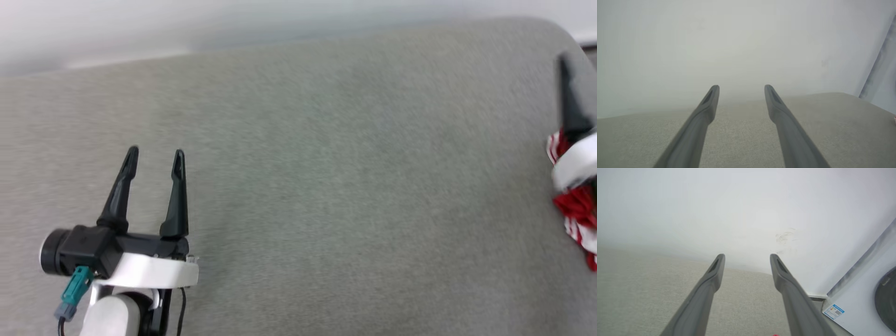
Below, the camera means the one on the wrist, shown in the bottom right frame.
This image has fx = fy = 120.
Taking point column 673, row 196 as the reference, point column 845, row 300 is farther away by 23.1 centimetres.
Measured from the camera, the white appliance at column 860, row 307 is 64.0 centimetres away.
The scene depth at point column 680, row 223 is 50.2 centimetres.
In the real scene, the white appliance at column 860, row 307 and point column 727, row 301 are separated by 83.0 centimetres, point to point.
